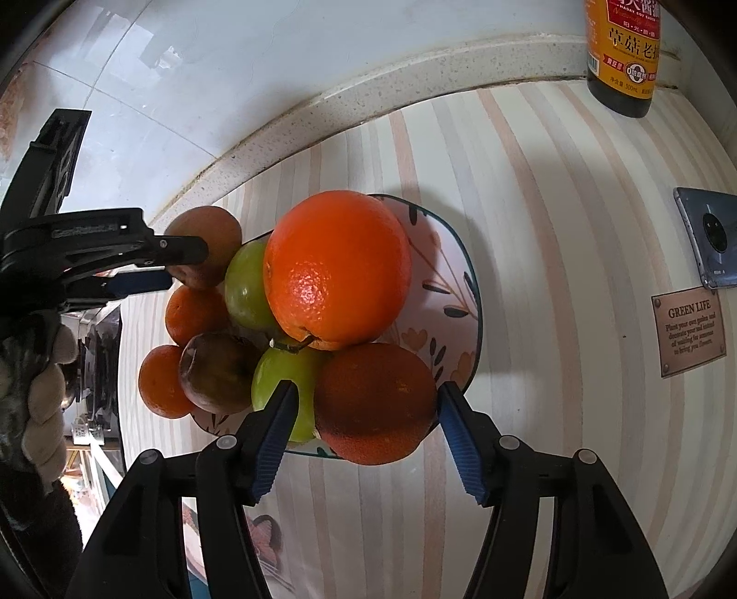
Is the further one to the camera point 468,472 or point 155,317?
point 155,317

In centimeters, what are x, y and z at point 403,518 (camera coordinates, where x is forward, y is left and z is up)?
(14.6, -2.3, -13.0)

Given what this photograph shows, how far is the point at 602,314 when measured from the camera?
11.9 cm

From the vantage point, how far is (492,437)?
7.8cm

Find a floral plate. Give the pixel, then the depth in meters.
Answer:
[454, 295], 0.142 meters

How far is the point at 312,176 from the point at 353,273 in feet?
0.565

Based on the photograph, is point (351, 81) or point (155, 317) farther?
point (155, 317)

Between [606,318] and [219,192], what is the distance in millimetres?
398

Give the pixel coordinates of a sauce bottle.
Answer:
(626, 50)

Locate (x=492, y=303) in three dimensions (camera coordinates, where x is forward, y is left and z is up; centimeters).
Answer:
(15.1, -7.1, 0.5)

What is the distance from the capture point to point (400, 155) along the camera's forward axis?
0.650 feet

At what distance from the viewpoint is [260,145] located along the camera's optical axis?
0.793 ft

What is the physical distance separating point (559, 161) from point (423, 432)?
0.190 m

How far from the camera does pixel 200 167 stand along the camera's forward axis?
0.267 meters

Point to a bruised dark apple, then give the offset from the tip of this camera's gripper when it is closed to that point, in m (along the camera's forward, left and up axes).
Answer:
[216, 373], offset (0.034, 0.098, -0.003)

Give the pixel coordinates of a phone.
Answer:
(711, 237)

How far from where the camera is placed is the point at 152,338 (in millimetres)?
342

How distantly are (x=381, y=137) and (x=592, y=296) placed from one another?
0.201 metres

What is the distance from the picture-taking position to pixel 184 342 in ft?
0.658

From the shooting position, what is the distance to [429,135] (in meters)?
0.190

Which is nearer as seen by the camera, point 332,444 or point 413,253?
point 332,444
